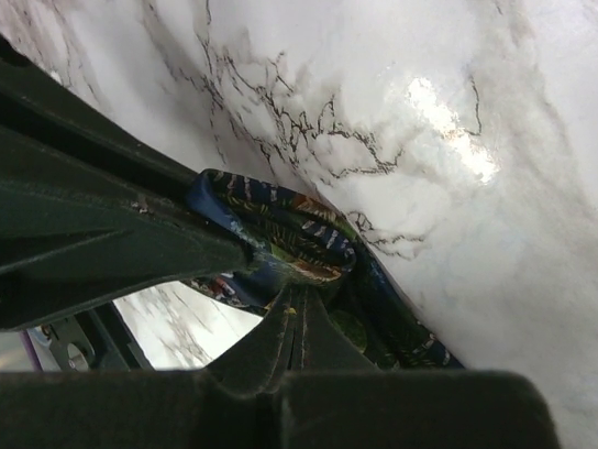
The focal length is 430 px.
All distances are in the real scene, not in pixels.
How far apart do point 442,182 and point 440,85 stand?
0.086 feet

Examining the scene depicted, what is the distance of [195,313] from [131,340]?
0.339ft

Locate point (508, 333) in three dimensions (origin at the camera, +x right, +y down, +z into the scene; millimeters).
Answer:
(61, 32, 121)

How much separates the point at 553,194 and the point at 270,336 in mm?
77

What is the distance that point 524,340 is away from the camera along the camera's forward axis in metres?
0.119

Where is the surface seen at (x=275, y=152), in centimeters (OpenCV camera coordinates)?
(-0.9, -2.6, 16.0)

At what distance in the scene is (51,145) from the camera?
0.117 meters

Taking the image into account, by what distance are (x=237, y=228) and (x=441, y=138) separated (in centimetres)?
6.3

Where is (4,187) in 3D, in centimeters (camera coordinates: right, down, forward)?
(-6.9, -0.9, 10.4)

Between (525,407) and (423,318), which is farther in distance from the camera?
(423,318)

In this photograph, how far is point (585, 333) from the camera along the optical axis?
108 millimetres

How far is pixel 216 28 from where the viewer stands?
0.529ft

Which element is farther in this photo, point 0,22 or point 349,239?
point 0,22

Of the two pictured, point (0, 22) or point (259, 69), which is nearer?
point (259, 69)

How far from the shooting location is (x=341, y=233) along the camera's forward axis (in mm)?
141

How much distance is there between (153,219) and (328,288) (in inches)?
2.24

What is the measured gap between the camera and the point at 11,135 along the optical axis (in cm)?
10.5

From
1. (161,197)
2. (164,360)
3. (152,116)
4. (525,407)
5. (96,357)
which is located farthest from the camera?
(96,357)

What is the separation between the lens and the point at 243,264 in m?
0.134

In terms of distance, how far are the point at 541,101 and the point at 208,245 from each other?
3.77 inches

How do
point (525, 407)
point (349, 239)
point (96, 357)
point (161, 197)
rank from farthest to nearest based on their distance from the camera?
point (96, 357)
point (349, 239)
point (161, 197)
point (525, 407)

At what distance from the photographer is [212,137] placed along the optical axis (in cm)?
17.9

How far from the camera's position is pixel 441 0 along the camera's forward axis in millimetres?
109
